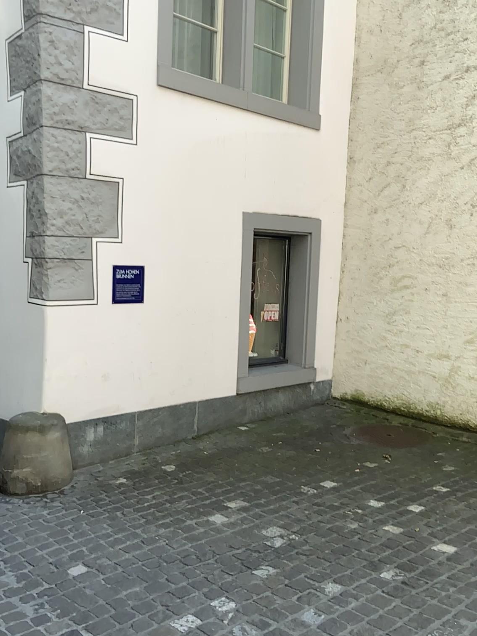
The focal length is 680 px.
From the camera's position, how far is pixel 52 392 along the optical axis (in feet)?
14.9

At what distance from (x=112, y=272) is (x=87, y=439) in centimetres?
126

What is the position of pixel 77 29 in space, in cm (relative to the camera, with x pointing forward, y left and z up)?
(448, 107, 192)

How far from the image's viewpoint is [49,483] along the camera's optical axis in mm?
4292

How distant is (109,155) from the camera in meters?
4.74

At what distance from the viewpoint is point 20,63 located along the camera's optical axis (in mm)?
4374

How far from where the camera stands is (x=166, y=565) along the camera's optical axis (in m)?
3.20

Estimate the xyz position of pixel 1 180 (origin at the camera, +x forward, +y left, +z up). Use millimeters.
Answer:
(4838, 1699, 986)

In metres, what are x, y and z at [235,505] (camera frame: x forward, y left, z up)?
(3.95, 0.02, -1.10)

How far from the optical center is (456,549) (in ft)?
10.9

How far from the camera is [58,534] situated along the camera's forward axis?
11.9 feet

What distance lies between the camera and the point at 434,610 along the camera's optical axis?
9.03 ft

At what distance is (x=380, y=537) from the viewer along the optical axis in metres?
3.48

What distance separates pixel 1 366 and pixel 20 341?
28 cm
